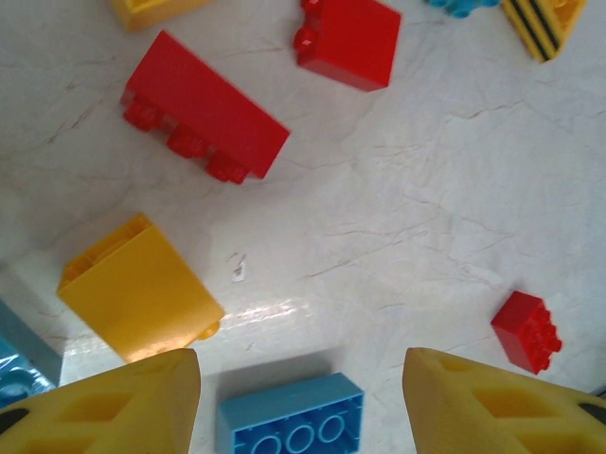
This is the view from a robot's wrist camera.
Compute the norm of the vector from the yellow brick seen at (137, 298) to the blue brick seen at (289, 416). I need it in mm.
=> About 84 millimetres apart.
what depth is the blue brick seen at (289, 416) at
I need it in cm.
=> The blue brick seen at (289, 416) sits about 15.2 centimetres away.
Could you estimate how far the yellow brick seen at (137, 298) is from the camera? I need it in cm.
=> I'd estimate 10.8 centimetres.
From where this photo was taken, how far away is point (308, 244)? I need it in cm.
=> I'd estimate 17.1 centimetres.
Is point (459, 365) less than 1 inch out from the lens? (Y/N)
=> N.
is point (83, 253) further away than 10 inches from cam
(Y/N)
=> N.
